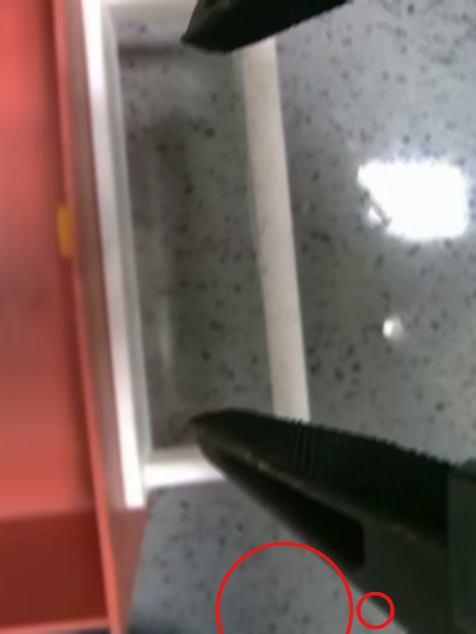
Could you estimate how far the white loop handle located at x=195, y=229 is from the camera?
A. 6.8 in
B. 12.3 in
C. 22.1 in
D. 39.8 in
A. 6.8 in
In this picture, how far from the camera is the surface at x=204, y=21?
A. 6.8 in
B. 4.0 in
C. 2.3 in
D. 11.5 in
B. 4.0 in
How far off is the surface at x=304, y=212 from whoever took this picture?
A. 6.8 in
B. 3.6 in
A. 6.8 in
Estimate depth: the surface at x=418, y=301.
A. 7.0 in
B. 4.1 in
A. 7.0 in
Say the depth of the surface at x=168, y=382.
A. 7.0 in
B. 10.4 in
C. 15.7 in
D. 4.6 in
A. 7.0 in
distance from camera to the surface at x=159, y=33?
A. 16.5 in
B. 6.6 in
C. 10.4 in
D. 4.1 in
B. 6.6 in
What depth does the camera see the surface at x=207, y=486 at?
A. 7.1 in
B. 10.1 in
A. 7.1 in
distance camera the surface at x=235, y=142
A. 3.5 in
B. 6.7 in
B. 6.7 in
